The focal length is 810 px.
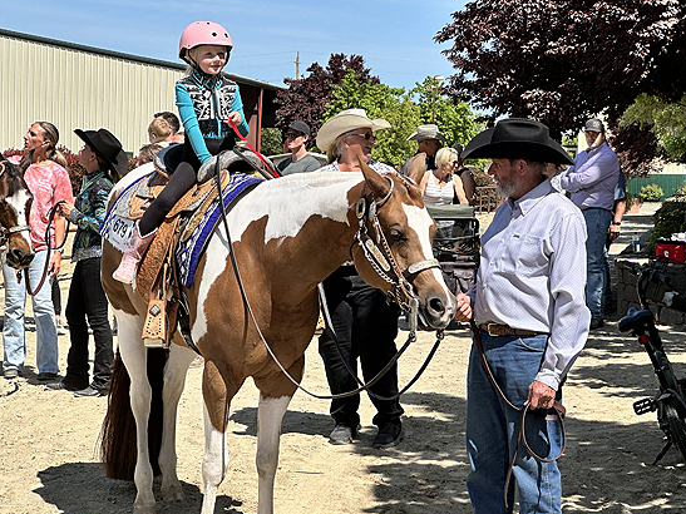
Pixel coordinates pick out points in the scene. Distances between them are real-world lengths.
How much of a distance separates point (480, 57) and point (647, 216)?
29713 mm

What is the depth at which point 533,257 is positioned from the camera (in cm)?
339

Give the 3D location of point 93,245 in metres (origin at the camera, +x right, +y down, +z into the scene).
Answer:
(-2.29, -0.11, 7.50)

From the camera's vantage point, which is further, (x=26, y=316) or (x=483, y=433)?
(x=26, y=316)

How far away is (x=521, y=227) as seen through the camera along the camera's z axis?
3452 mm

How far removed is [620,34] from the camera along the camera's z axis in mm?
10195

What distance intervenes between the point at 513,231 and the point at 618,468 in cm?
280

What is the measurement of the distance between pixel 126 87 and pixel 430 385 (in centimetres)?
2787

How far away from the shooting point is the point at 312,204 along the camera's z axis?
3.95 meters

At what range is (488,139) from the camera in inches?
141

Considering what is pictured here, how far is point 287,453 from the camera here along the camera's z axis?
6.01 metres

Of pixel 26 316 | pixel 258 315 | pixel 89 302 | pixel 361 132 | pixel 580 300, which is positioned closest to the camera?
pixel 580 300

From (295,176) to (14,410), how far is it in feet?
14.2

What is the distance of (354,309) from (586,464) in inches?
78.0

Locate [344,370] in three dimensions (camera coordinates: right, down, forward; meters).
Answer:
(0.01, 0.86, 6.18)

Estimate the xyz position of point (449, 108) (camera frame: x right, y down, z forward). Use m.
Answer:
(4.57, -6.37, 34.81)

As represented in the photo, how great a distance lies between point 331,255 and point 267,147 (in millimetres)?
39843

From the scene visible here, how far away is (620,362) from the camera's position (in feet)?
28.3

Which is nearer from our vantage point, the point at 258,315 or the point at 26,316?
the point at 258,315

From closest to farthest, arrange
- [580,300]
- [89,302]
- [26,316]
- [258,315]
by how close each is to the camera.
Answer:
1. [580,300]
2. [258,315]
3. [89,302]
4. [26,316]

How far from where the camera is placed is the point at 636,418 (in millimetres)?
6663

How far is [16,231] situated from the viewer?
682cm

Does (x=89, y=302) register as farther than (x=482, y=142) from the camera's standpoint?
Yes
